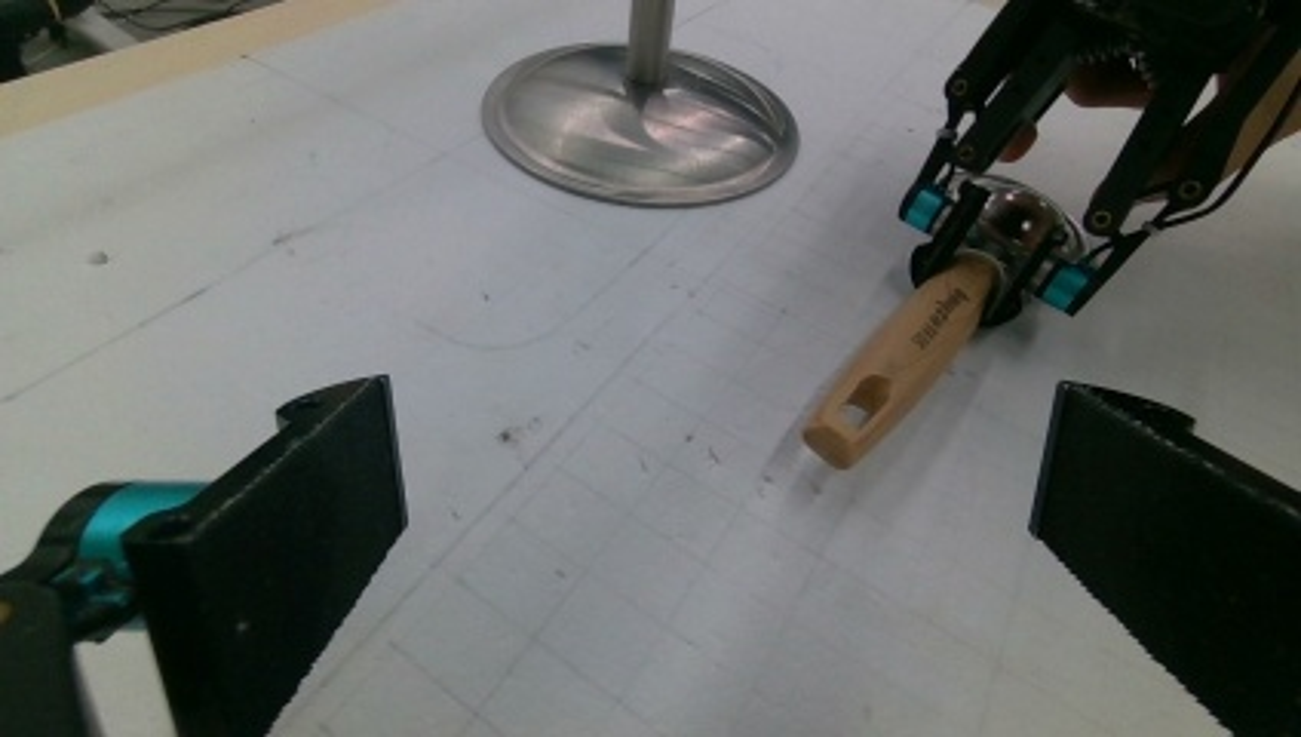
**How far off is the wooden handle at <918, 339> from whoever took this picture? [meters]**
From the viewpoint of this photo, the wooden handle at <918, 339> is 0.21m away.

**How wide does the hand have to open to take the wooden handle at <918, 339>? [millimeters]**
To grasp the wooden handle at <918, 339>, the gripper must open about 22mm.

